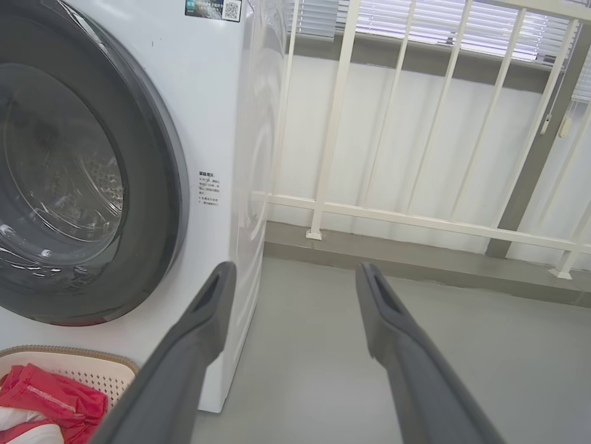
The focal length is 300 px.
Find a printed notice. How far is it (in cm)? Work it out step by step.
Pixel: (208, 182)
Opposite edges: (208, 205), (210, 172)
Apparent size = sqrt((210 - 208)^2 + (205 - 172)^2) = 33 px
True size ≈ 4.6 cm
Distance from the camera = focal length * true size / apparent size = 300 * 4.6 / 33 = 41.8 cm
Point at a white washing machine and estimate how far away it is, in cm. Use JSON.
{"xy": [47, 187], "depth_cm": 50.1}
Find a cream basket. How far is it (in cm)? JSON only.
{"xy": [104, 370], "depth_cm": 57.2}
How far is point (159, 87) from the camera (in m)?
0.387
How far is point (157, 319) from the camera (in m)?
0.528
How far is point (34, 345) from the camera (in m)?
0.560
